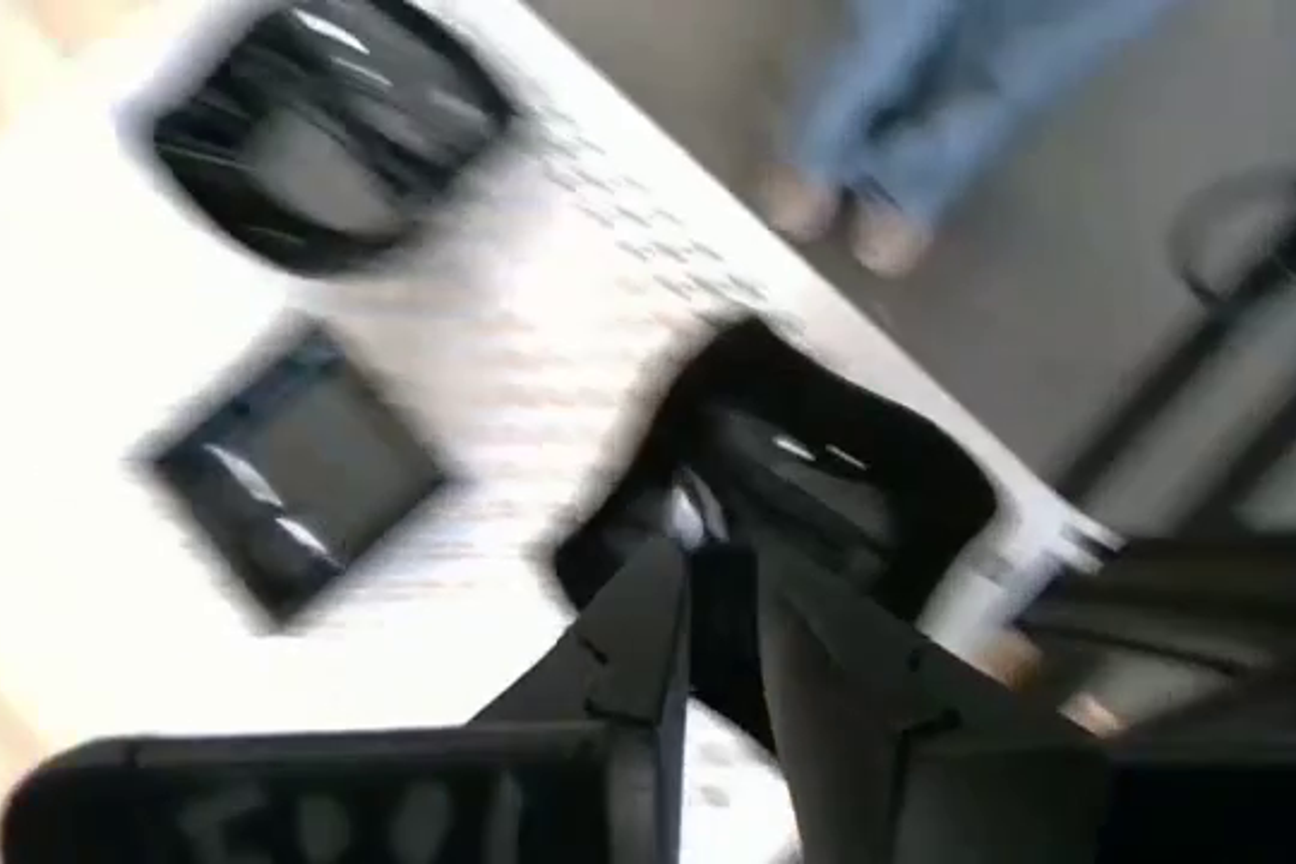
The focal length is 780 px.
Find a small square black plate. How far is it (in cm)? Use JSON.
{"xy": [303, 469], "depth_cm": 21.4}
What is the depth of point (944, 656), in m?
0.072
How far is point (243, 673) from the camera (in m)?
0.218
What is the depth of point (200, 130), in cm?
21.2
